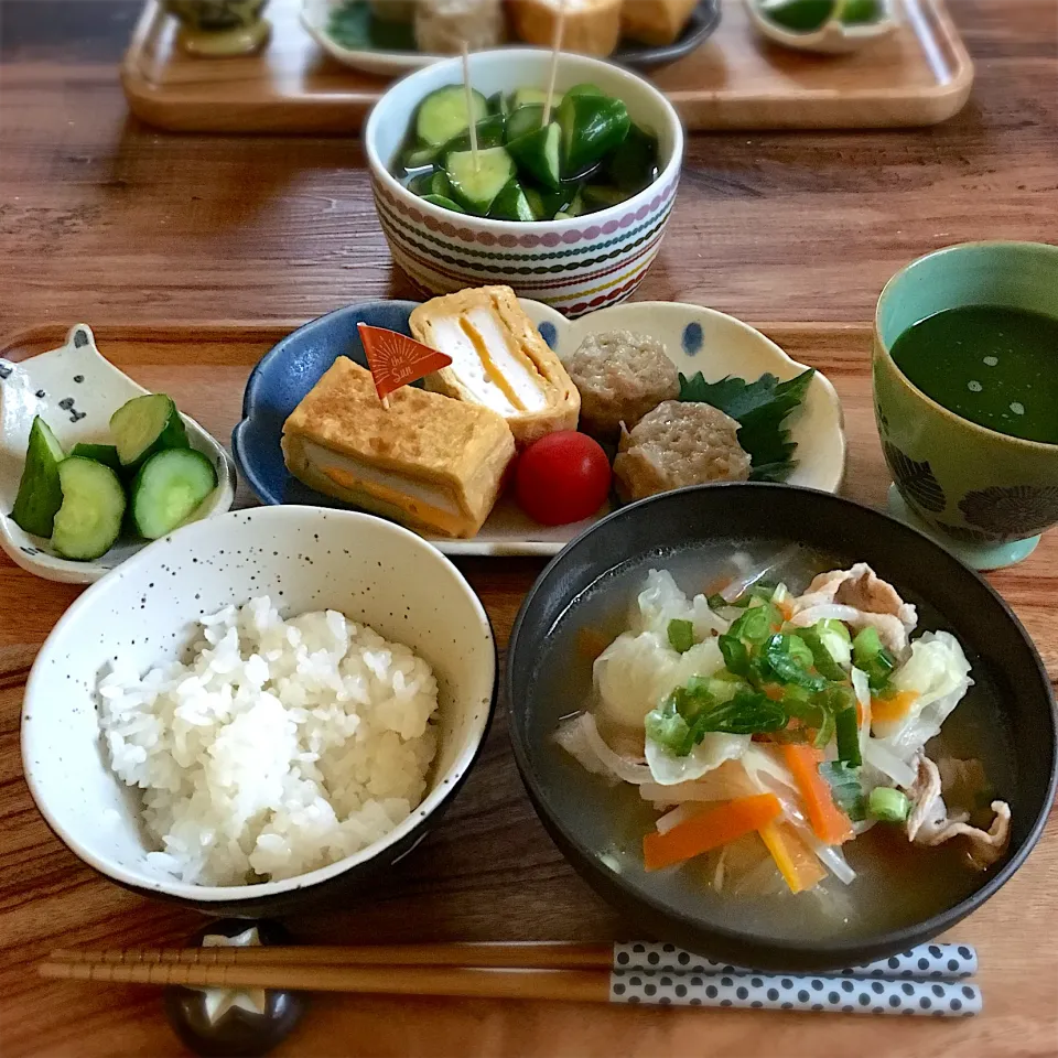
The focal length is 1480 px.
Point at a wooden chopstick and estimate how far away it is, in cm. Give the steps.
Position in the image: (556, 989)
Endpoints: (40, 969), (979, 1002)
Size in the image = √((979 - 40)² + (1002 - 969)²) = 940 px
Physical size ≈ 23.0 cm
Distance from the camera = focal length · physical size / size in the image = 1480 · 23.0 / 940 = 36.2 cm
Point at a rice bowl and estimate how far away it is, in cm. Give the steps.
Position in the image: (171, 636)
Endpoints: (29, 785), (488, 626)
Size in the image = √((488 - 29)² + (785 - 626)²) = 486 px
Physical size ≈ 12.7 cm
Distance from the camera = focal length · physical size / size in the image = 1480 · 12.7 / 486 = 38.7 cm
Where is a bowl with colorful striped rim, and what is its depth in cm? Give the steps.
Position in the image: (525, 247)
Endpoints: (370, 172), (668, 214)
Size in the image = √((668 - 370)² + (214 - 172)²) = 301 px
Physical size ≈ 10.3 cm
Distance from the camera = focal length · physical size / size in the image = 1480 · 10.3 / 301 = 50.6 cm
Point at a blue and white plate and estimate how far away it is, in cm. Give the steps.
Position in the image: (562, 334)
Endpoints: (245, 409), (831, 387)
Size in the image = √((831 - 245)² + (409 - 387)²) = 586 px
Physical size ≈ 19.2 cm
Distance from the camera = focal length · physical size / size in the image = 1480 · 19.2 / 586 = 48.5 cm
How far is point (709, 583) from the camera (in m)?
0.416
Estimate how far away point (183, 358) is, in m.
0.512
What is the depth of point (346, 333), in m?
0.494
